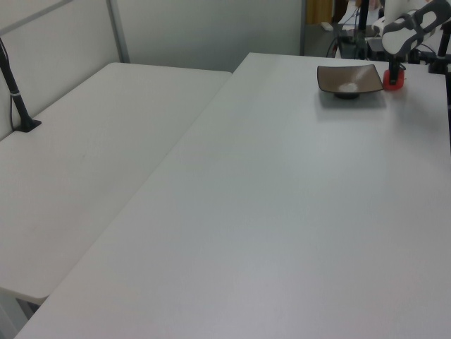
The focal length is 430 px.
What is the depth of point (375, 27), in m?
1.405
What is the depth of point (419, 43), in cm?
123.6
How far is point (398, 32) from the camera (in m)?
1.196
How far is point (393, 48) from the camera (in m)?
1.234
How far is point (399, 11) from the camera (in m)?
1.267
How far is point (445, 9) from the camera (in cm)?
104.9
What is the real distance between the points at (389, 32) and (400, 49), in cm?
6.0
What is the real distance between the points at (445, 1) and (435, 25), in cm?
6.7
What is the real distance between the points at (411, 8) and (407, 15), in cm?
3.2
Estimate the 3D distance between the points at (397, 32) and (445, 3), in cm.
16.4
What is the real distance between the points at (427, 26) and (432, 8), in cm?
5.2
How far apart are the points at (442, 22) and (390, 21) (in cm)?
24.5
